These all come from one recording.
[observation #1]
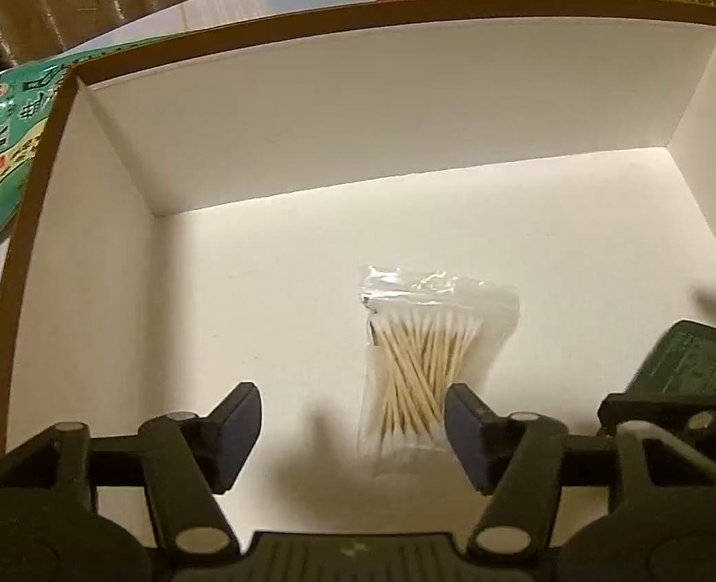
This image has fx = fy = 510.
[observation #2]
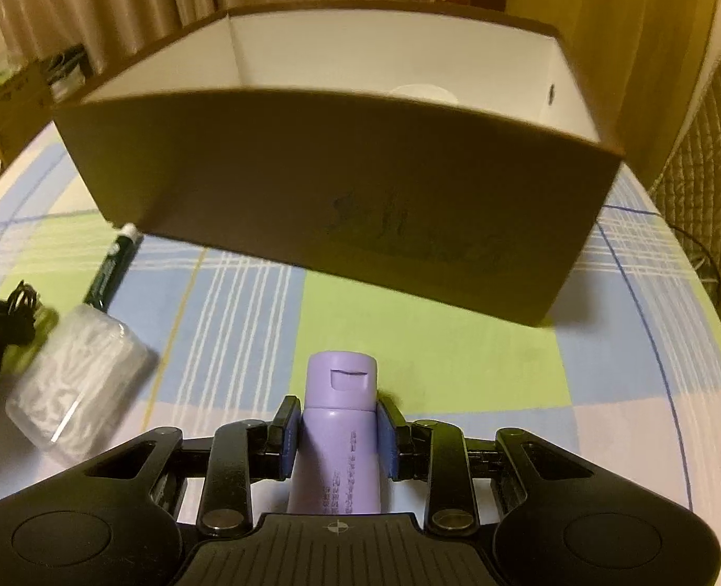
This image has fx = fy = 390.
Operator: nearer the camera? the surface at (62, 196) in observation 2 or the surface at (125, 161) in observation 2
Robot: The closer one is the surface at (125, 161) in observation 2.
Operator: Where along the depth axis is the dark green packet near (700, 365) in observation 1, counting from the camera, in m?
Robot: The dark green packet near (700, 365) in observation 1 sits about 0.192 m away.
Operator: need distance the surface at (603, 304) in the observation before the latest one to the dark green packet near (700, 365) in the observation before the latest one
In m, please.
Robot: It's about 0.066 m.
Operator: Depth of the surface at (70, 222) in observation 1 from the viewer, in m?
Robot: The depth is 0.181 m.
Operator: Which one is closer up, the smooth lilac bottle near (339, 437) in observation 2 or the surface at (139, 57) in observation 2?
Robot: The nearer one is the smooth lilac bottle near (339, 437) in observation 2.
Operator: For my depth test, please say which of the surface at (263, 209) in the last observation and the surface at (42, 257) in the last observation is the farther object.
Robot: It would be the surface at (42, 257) in the last observation.
